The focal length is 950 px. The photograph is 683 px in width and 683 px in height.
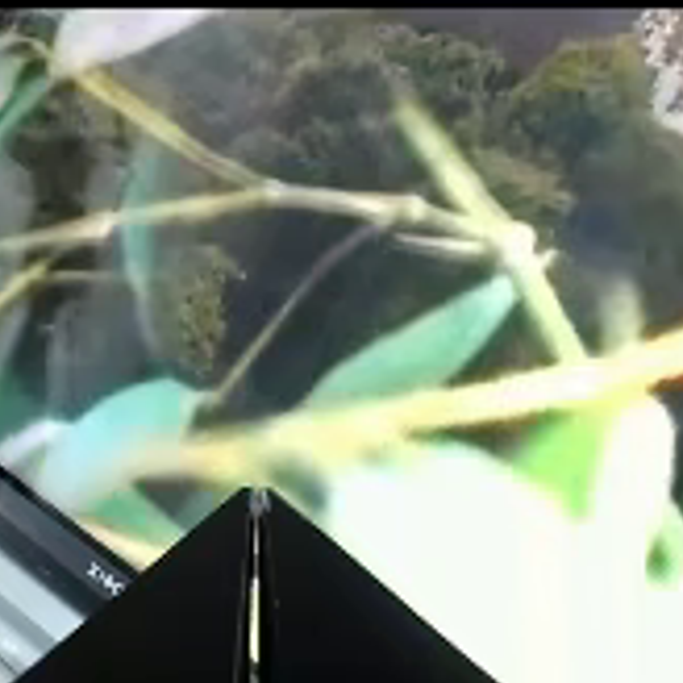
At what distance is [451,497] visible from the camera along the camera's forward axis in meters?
0.34

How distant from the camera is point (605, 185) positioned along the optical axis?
337mm

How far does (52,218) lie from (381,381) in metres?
0.17

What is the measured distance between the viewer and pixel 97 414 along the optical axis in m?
0.39

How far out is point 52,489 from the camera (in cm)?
39.1

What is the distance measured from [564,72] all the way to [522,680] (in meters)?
0.21

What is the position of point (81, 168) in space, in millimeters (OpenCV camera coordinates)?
(-111, -74, 407)

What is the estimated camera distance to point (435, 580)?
13.25 inches

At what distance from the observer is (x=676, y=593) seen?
0.31 metres

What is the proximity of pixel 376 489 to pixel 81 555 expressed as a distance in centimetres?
13.0

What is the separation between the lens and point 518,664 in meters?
0.32

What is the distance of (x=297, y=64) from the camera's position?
38.0cm

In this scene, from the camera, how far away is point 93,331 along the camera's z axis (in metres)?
0.40

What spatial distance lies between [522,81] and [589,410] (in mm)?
119

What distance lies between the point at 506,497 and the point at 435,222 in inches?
4.00

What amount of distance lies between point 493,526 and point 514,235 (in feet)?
0.34

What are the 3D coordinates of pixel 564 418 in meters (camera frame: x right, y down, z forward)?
(0.075, 0.026, 0.331)

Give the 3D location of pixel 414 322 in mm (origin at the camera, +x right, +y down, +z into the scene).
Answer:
(26, -7, 352)
